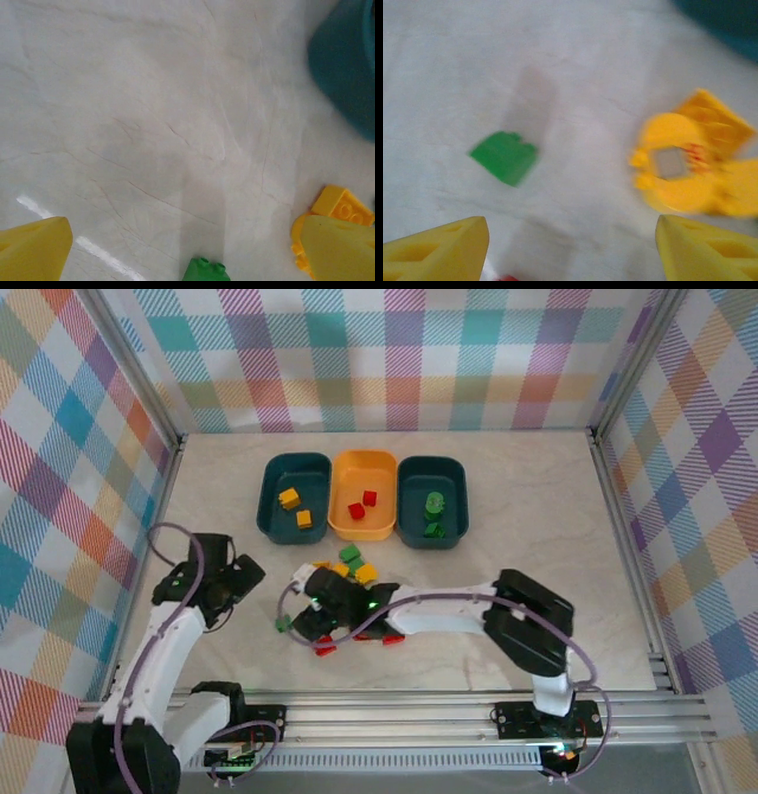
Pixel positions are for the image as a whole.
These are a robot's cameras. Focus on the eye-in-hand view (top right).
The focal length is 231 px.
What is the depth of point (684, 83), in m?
0.190
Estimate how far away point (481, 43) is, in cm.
22.2
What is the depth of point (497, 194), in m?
0.173
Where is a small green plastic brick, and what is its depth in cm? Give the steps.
Position in the image: (503, 157)
Endpoints: (485, 138), (527, 171)
Span in the image = √((527 − 485)² + (171 − 138)²) = 53 px
True span ≈ 3.9 cm
Depth = focal length × true span / span in the image = 231 × 3.9 / 53 = 17.0 cm
